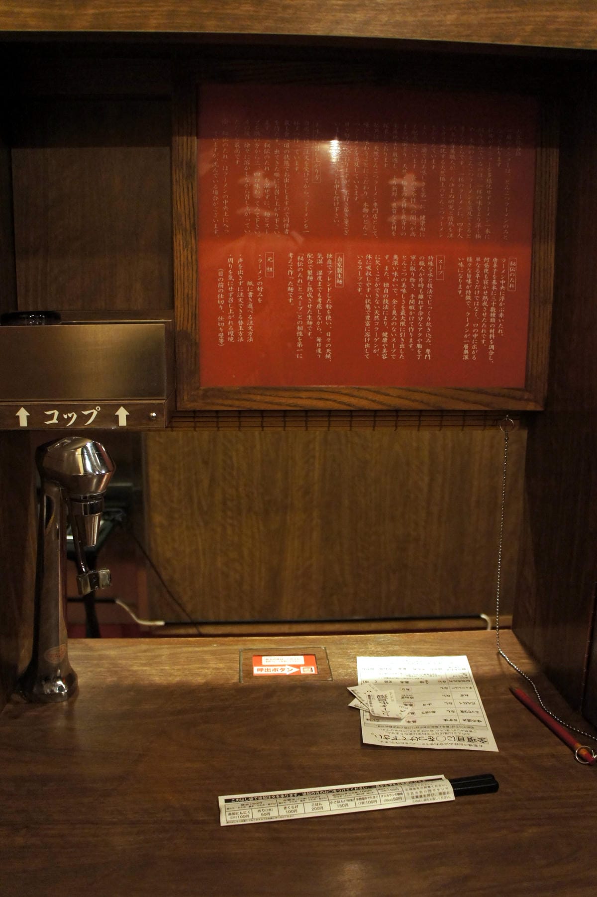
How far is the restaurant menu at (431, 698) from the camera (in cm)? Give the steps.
Edges: (357, 657), (497, 751)
Physical size ≈ 17.5 cm
Apparent size = √((497 − 357)² + (751 − 657)²) = 169 px
Focal length ≈ 670 px
Depth = focal length × physical size ÷ apparent size = 670 × 17.5 ÷ 169 = 69.4 cm
